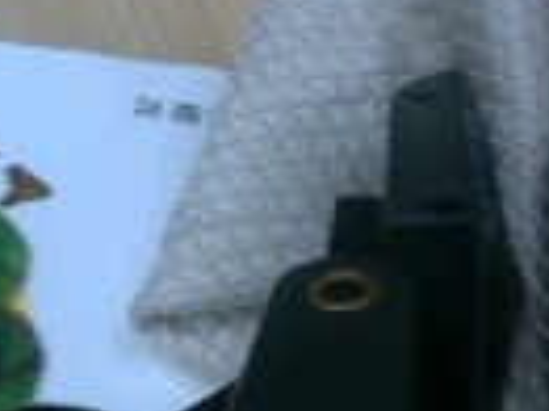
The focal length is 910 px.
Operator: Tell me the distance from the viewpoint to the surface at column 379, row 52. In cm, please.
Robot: 10.4
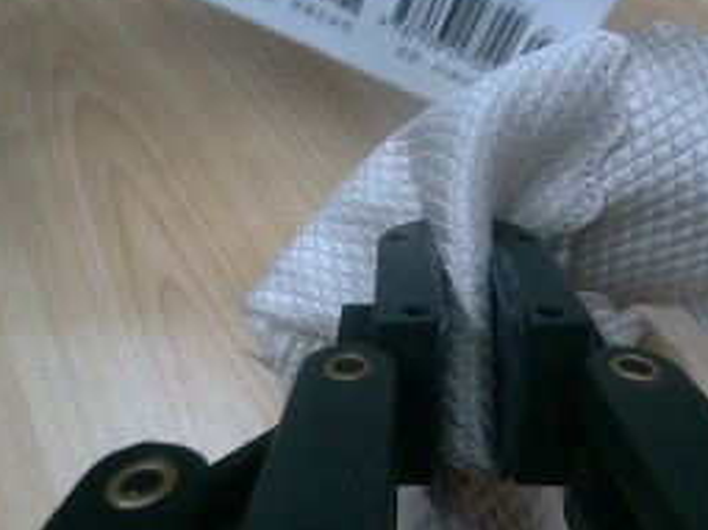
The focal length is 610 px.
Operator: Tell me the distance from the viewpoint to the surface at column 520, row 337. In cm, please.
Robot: 7.6
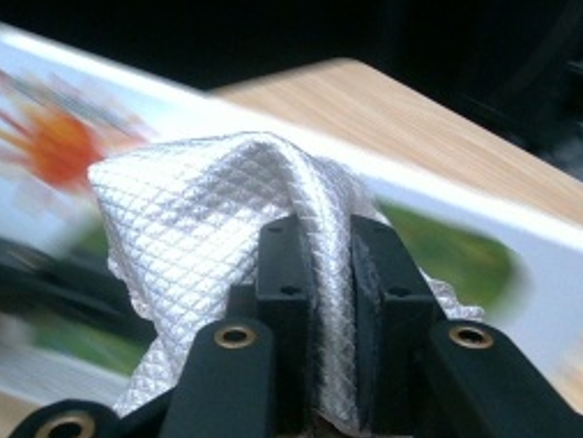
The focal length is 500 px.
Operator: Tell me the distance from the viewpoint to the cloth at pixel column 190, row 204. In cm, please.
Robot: 9.9
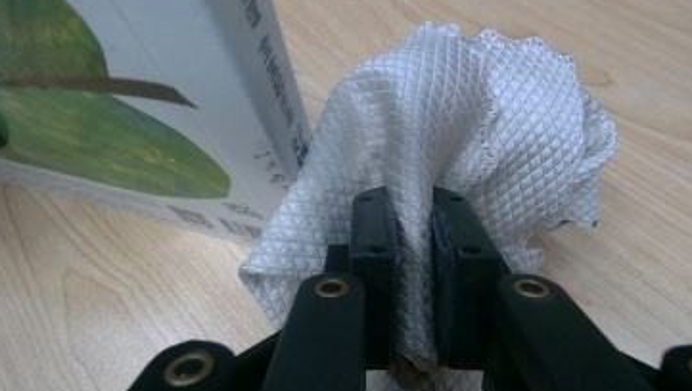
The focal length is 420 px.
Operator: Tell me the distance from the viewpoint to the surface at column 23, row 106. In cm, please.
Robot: 10.6
